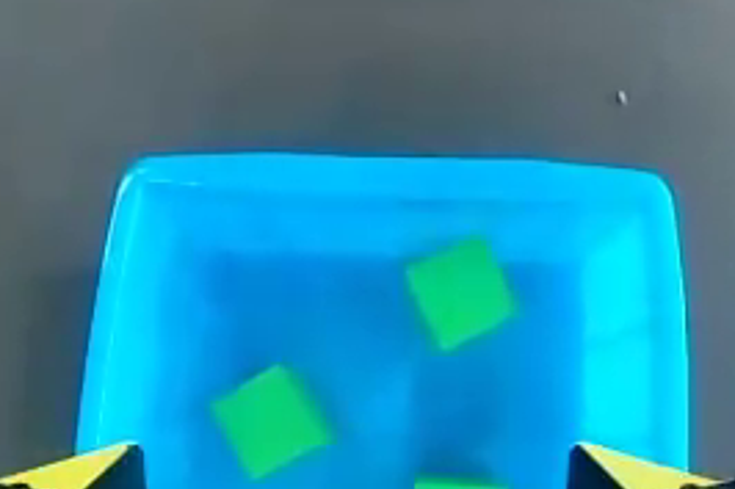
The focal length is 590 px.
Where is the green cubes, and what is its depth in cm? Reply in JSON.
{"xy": [272, 418], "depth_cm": 19.0}
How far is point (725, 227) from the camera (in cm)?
22.6
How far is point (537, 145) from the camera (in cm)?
24.2
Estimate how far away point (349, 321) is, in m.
0.223
